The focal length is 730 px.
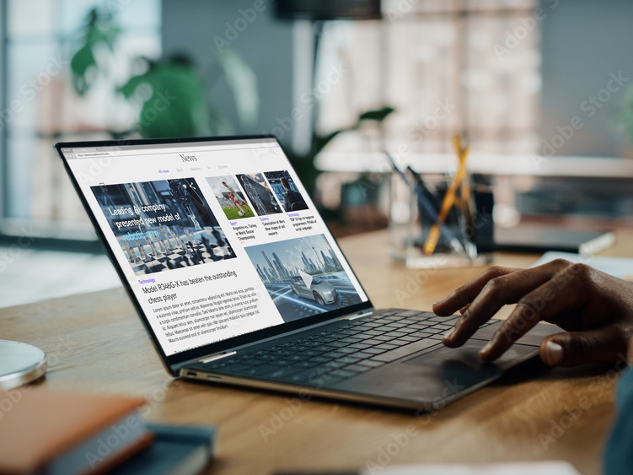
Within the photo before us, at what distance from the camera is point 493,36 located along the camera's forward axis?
21.3 feet

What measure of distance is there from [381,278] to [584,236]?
1.95 feet

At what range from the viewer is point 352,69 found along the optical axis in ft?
22.9

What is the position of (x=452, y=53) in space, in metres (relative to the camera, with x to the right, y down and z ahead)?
(1.25, -1.70, 6.64)

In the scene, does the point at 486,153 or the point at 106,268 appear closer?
the point at 106,268

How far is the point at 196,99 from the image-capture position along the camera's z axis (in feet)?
11.2

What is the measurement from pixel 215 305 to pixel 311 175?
7.34 ft

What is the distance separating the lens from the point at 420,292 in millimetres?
1034

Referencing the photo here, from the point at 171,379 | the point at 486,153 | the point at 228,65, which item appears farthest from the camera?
the point at 486,153

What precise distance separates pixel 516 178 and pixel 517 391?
5.69 m

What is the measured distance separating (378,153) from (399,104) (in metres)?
0.52

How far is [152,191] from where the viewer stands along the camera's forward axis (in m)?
0.70

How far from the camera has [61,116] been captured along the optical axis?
6459mm

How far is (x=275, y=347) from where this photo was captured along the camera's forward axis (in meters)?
0.68

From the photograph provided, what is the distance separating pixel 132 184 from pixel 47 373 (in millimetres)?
187

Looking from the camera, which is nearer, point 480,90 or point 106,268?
point 106,268

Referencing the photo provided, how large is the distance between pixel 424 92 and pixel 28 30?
3.58 m

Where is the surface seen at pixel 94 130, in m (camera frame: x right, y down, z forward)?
(-1.90, -0.92, 6.31)

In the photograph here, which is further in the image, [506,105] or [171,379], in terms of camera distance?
[506,105]

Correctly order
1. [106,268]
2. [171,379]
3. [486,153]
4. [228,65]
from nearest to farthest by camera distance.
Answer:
[171,379] → [228,65] → [106,268] → [486,153]

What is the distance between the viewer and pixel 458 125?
6710mm

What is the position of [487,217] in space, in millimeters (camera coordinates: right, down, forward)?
(312, -37, 1308)

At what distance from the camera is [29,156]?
6.58 m
